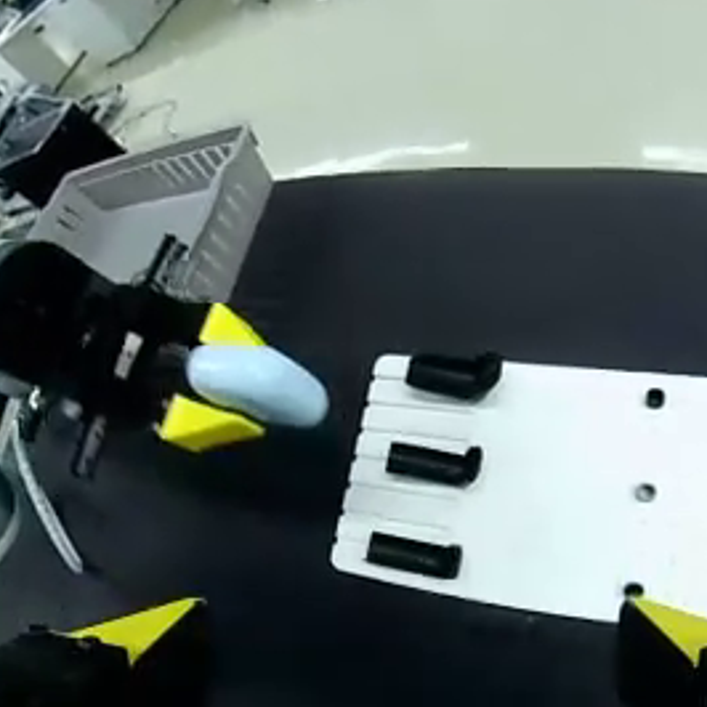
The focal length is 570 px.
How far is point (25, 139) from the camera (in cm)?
158.8
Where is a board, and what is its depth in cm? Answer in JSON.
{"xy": [602, 495], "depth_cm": 33.1}
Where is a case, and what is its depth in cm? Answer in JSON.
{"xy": [267, 386], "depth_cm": 20.1}
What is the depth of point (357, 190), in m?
0.49
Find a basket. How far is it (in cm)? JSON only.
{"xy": [158, 205], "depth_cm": 59.1}
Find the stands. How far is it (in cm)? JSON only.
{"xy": [431, 463], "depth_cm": 34.9}
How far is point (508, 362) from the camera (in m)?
0.38
